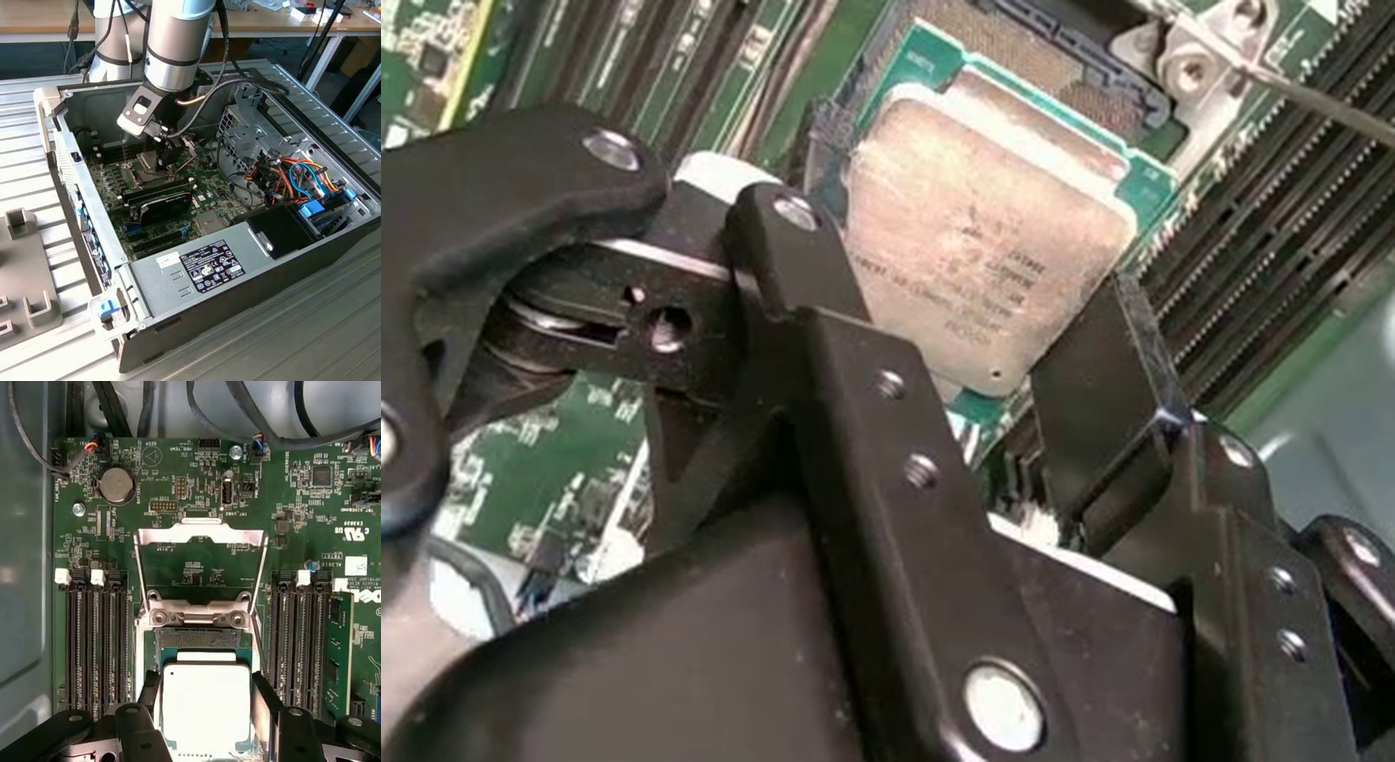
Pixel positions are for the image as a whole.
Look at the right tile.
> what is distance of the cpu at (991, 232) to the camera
The cpu at (991, 232) has a depth from the camera of 5.8 inches.
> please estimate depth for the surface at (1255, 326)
The distance between the lens and the surface at (1255, 326) is 8.0 inches.
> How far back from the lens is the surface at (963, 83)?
In this image, the depth of the surface at (963, 83) is roughly 5.6 inches.
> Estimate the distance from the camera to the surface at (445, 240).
Along the camera's viewing axis, the surface at (445, 240) is 3.2 inches out.
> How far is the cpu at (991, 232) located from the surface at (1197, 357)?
Measured in 3D, the distance from the cpu at (991, 232) to the surface at (1197, 357) is 3.1 inches.
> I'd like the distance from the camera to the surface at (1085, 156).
The depth of the surface at (1085, 156) is 5.8 inches.
